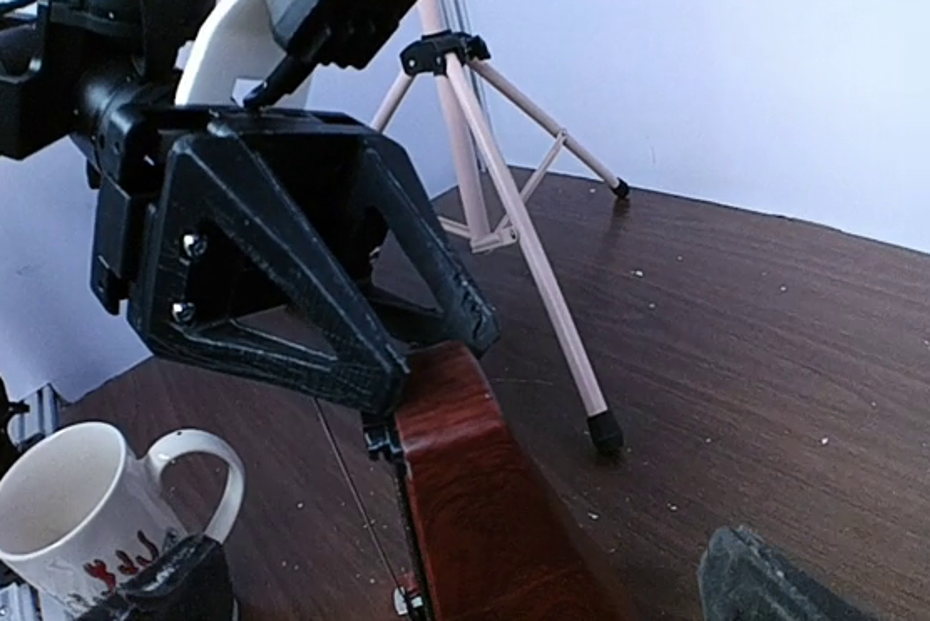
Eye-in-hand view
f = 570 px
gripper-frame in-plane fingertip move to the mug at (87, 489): 20.5 cm left and 12.3 cm down
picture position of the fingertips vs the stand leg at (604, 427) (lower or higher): Lower
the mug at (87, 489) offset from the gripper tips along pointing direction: 12.0 cm
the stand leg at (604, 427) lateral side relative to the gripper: Right
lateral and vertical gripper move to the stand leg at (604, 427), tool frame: 9.0 cm right and 13.8 cm down
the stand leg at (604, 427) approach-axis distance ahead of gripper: 21.0 cm
